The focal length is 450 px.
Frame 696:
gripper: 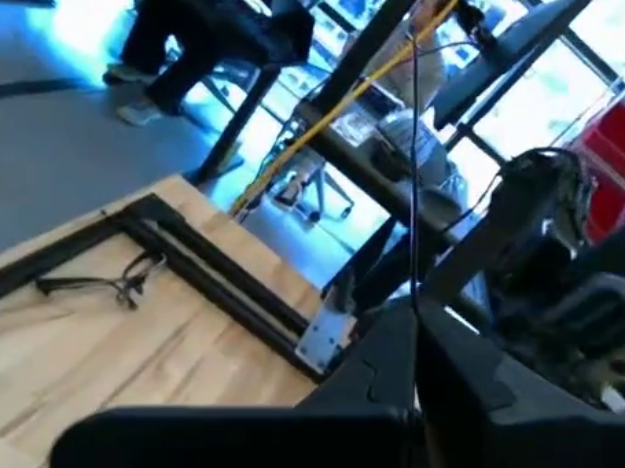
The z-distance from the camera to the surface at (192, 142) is 2.6 meters.
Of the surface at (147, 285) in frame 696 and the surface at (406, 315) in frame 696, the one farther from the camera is the surface at (147, 285) in frame 696.
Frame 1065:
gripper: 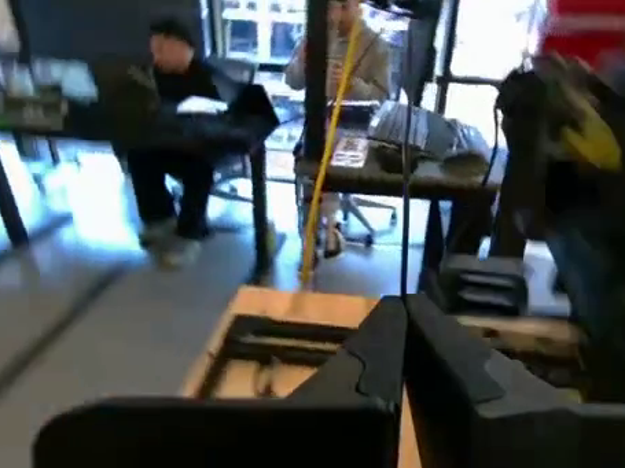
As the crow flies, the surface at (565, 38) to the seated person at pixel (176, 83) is 2.4 meters.
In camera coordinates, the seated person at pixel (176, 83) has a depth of 2.6 meters.
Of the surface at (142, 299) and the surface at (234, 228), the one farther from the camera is the surface at (234, 228).
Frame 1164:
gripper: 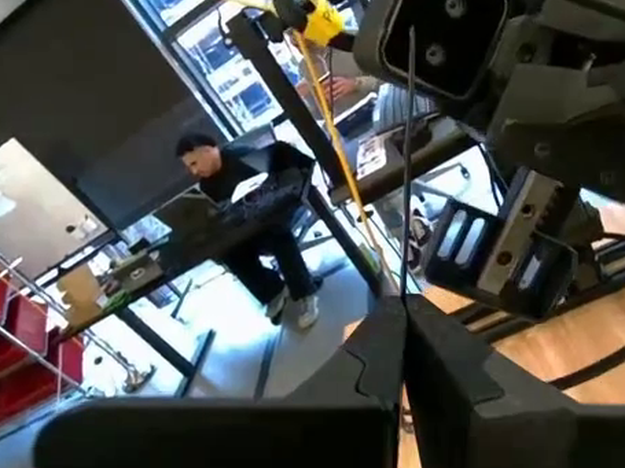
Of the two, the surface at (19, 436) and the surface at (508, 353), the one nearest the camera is the surface at (508, 353).
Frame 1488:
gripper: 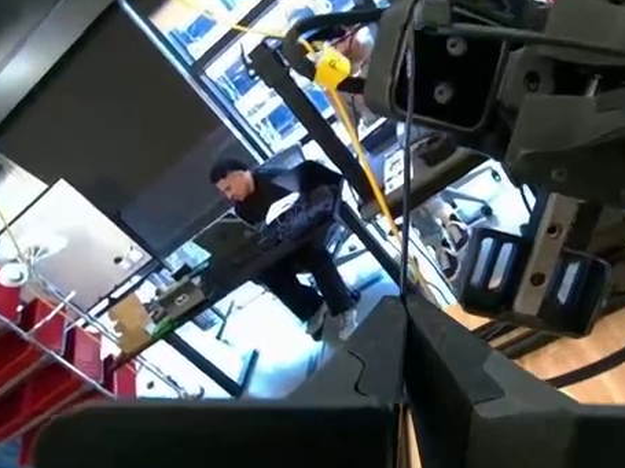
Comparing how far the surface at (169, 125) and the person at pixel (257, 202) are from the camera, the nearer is the person at pixel (257, 202).
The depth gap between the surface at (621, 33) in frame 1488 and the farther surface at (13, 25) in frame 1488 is 3.1 meters.
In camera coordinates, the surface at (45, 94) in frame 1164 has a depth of 3.3 meters.
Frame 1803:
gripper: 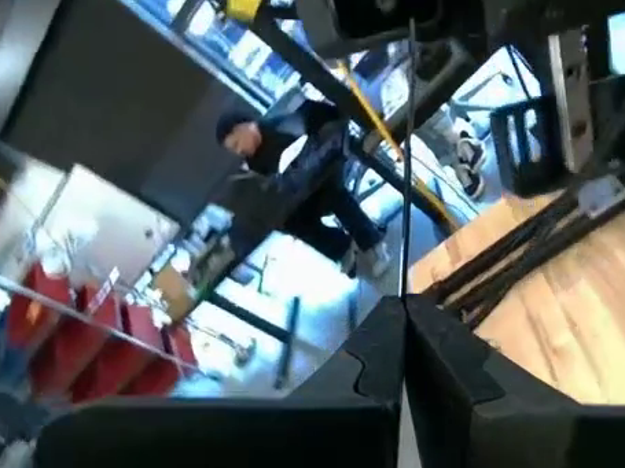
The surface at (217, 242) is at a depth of 2.4 meters.
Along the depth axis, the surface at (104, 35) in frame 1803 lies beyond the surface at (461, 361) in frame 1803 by 3.1 meters.
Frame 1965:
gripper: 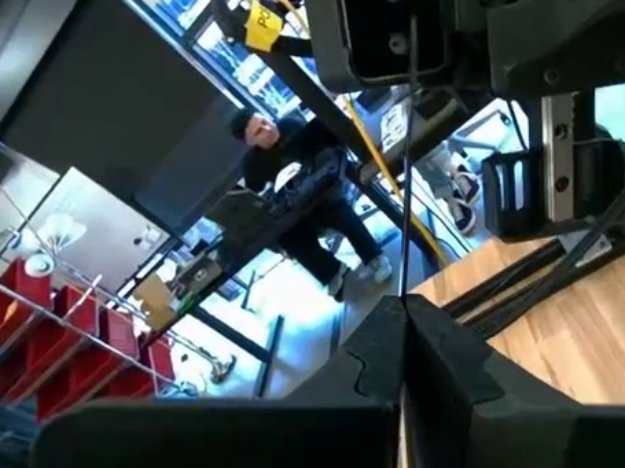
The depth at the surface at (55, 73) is 3.3 meters.
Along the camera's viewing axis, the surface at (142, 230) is 3.7 meters out.
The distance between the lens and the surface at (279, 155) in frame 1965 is 2.7 meters.
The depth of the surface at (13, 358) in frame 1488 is 3.3 meters.
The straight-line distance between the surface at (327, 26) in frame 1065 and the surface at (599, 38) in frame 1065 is 2.6 meters.
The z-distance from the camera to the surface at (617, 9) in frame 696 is 2.7 meters.
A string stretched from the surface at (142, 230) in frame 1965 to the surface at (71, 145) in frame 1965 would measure 0.8 meters.
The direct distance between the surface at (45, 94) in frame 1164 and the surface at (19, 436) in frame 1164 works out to 2.6 meters.
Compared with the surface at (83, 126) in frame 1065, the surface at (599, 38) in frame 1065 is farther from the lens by 0.6 meters.
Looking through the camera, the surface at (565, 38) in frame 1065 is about 2.6 meters away.
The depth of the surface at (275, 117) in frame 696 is 3.1 meters.
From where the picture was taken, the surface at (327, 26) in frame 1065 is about 0.9 meters away.
